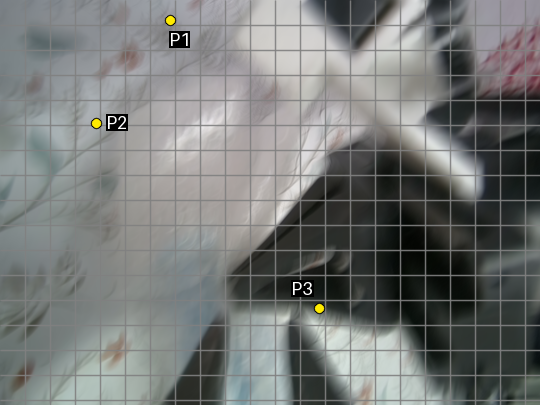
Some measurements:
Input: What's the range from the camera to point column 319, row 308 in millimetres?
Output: Around 103 millimeters.
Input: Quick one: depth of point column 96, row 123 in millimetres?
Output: Around 146 millimeters.
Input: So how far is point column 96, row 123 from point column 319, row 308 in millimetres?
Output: Around 172 millimeters.
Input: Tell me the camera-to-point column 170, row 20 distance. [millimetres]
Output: Around 198 millimeters.
